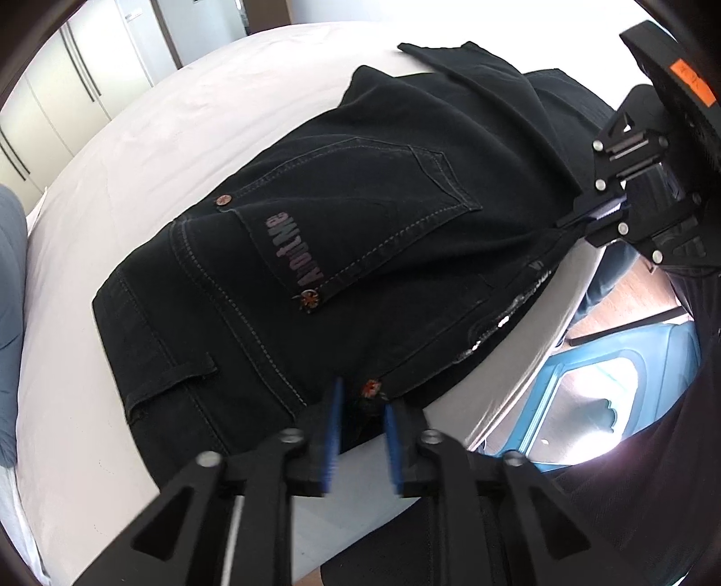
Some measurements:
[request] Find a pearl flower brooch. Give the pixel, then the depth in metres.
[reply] Not visible
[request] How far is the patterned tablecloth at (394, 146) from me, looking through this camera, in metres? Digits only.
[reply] Patterned tablecloth not found
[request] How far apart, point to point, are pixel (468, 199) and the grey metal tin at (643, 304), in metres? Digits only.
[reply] No grey metal tin visible
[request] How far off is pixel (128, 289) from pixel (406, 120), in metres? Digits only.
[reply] 0.225
